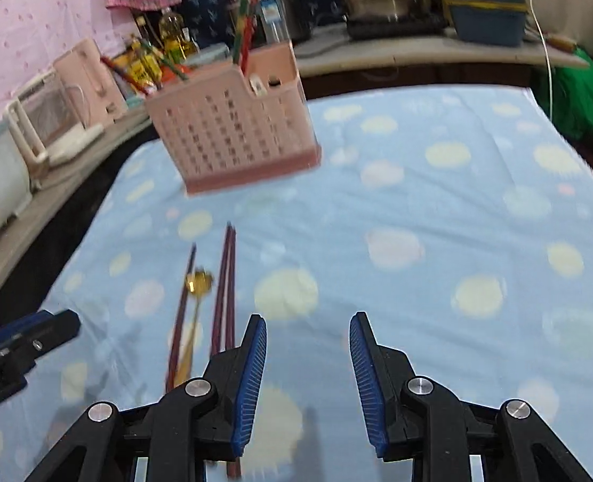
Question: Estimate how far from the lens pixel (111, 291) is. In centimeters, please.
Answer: About 33.0cm

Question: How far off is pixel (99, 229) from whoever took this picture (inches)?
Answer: About 17.7in

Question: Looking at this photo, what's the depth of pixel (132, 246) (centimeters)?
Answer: About 38.1cm

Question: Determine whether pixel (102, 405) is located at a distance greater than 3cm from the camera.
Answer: Yes

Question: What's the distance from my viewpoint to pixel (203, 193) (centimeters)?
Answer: About 41.9cm

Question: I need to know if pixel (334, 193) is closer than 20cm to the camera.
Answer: No

